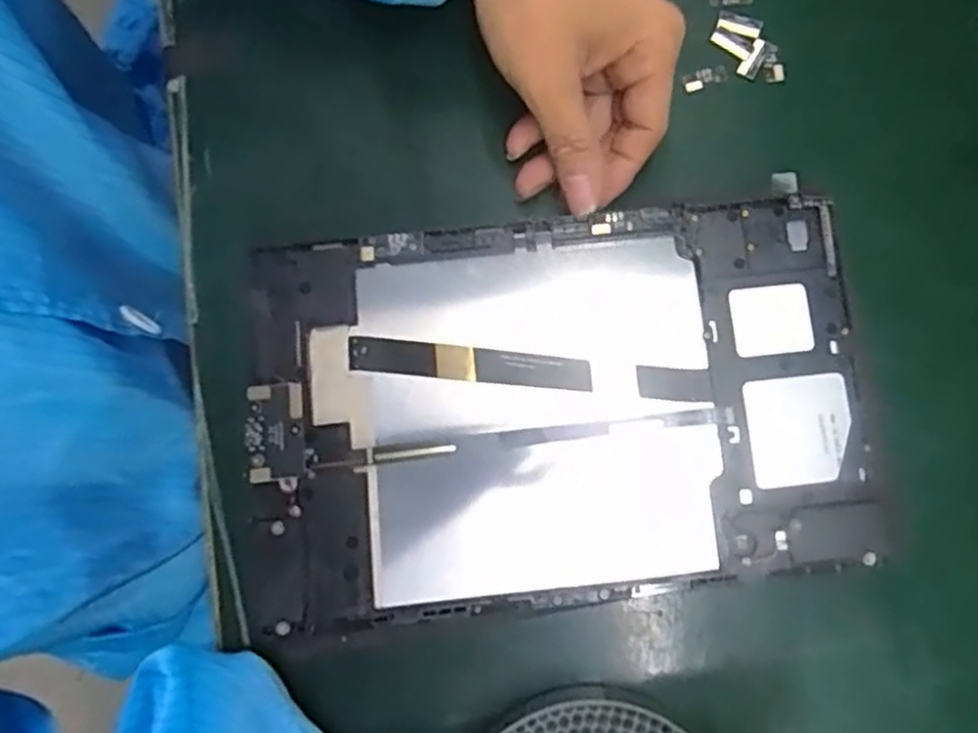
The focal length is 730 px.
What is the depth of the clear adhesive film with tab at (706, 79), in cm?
34.0
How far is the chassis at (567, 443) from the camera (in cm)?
29.0
